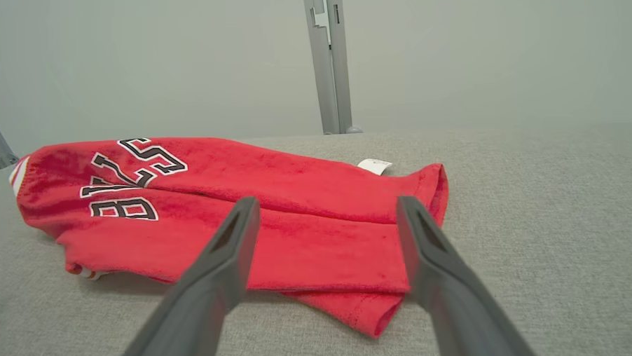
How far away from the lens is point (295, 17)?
0.696 metres

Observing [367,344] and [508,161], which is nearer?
[367,344]

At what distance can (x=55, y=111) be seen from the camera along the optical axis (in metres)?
0.912

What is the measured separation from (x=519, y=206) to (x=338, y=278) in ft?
0.567

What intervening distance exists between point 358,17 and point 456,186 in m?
0.487

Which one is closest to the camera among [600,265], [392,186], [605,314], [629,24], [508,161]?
[605,314]

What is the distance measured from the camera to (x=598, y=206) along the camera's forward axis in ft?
0.923

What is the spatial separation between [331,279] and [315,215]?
71 mm

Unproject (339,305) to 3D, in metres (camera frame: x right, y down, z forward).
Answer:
(0.015, 0.082, 0.222)

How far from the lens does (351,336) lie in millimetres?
211

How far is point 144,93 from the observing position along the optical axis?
841 millimetres

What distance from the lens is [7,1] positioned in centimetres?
77.2

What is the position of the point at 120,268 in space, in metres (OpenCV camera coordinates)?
(-0.145, 0.068, 0.254)

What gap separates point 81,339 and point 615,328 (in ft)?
1.113

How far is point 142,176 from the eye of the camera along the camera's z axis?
0.323 m

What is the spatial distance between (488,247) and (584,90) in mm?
626

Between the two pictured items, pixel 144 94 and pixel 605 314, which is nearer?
pixel 605 314

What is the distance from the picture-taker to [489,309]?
6.9 centimetres

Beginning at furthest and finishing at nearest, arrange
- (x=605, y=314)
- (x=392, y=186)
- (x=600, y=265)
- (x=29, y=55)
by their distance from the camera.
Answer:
(x=29, y=55) → (x=392, y=186) → (x=600, y=265) → (x=605, y=314)

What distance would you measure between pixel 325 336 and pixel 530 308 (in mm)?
127

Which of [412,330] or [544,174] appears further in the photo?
[544,174]

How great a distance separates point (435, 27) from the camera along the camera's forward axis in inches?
26.35

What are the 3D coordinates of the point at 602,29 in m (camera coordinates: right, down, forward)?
(0.526, -0.273, 0.617)
